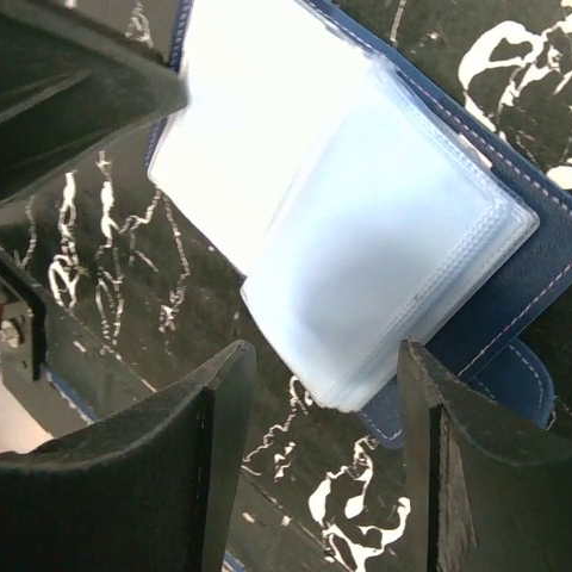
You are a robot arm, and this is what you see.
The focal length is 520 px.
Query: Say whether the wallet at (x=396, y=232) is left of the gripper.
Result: no
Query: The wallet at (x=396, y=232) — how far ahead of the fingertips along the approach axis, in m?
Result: 0.026 m more.
